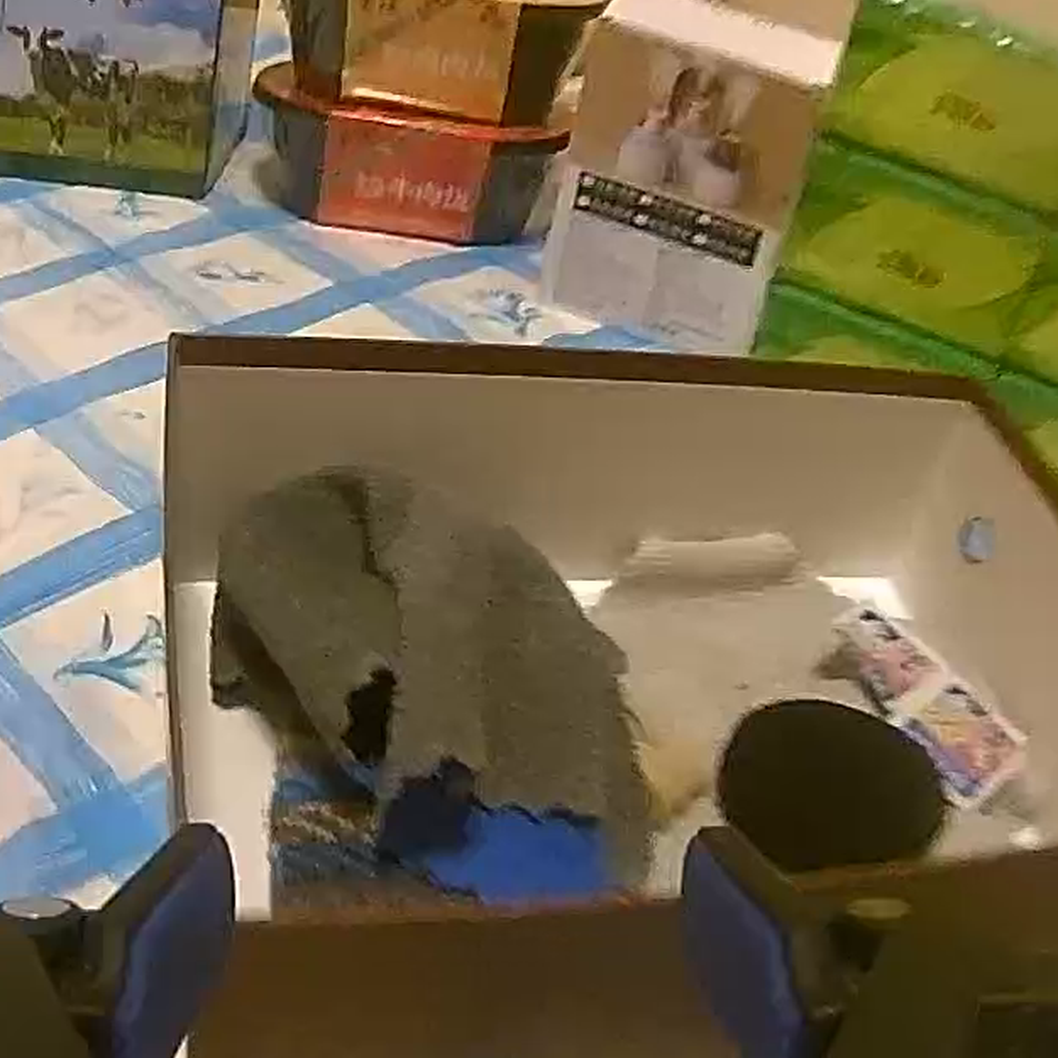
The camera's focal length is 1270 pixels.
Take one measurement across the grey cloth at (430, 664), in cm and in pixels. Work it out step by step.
Actual span ≈ 15.0 cm
Edges: (213, 629), (620, 696)
Span in the image = √((620 − 213)² + (696 − 629)²) = 412 px
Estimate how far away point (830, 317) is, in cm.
64.8
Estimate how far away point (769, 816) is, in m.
0.442
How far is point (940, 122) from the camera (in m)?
0.578
